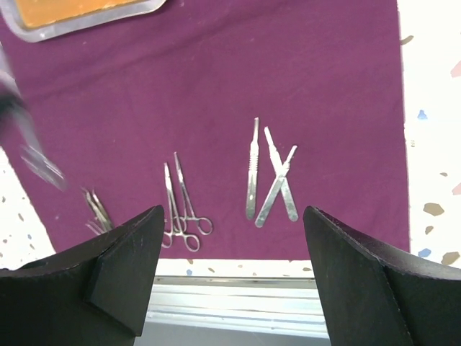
Could you estimate how far the tray near (47, 32) is from the fingertips of the gripper? Answer in inches.
Answer:
approx. 15 inches
distance camera the purple cloth near (122, 94)
Answer in inches.
Answer:
approx. 15 inches
What's the sideways correction so the jaws line up with the purple cloth near (122, 94)? Answer in inches.
Answer:
left: 6 inches
